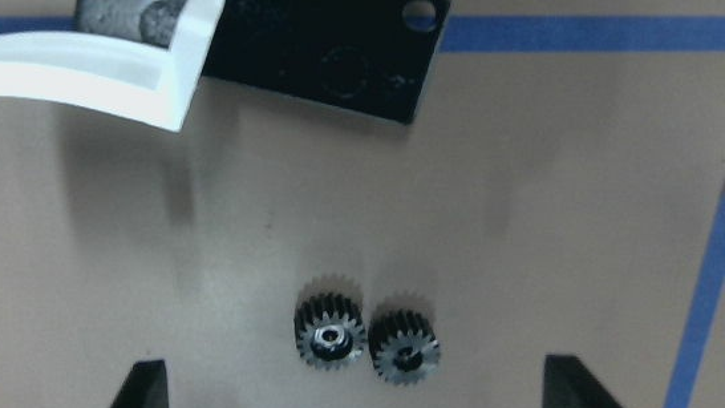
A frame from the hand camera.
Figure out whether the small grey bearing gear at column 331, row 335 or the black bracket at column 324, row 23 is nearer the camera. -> the black bracket
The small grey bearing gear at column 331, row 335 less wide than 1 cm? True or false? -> false
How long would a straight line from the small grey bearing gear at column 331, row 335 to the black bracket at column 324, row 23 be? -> ~9.8 cm
